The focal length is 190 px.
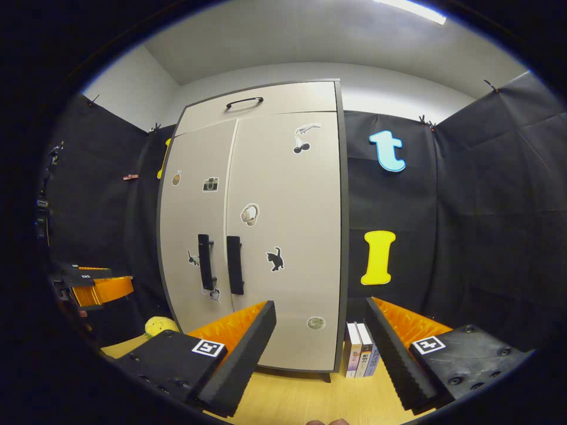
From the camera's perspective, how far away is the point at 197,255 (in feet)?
1.43

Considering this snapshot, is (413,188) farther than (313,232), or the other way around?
(413,188)

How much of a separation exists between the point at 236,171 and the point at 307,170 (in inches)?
6.61

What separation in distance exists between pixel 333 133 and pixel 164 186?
0.50m

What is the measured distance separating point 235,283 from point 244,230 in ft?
0.45

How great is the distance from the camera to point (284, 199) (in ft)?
1.33

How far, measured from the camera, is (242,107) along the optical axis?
1.538 ft

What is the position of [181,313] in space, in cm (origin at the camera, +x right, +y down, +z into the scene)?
(-33.5, 34.2, 44.4)

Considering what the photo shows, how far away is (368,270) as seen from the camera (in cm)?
84.5

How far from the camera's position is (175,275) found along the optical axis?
1.486 ft

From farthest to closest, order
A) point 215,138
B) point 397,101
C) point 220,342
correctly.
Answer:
point 397,101 > point 215,138 > point 220,342

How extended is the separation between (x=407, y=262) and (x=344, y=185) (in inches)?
30.16

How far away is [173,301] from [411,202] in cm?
117.1

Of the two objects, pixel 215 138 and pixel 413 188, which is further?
pixel 413 188

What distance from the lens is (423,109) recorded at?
919 mm

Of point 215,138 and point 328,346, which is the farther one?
point 215,138

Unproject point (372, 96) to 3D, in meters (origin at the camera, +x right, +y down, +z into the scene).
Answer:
(0.584, -0.953, 0.997)

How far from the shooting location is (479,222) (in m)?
0.49

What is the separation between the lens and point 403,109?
0.94m

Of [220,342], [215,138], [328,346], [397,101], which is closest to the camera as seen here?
[220,342]

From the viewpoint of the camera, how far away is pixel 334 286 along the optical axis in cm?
36.9

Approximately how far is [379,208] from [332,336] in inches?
29.09

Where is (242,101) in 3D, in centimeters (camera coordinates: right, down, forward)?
(-14.0, -37.4, 47.2)
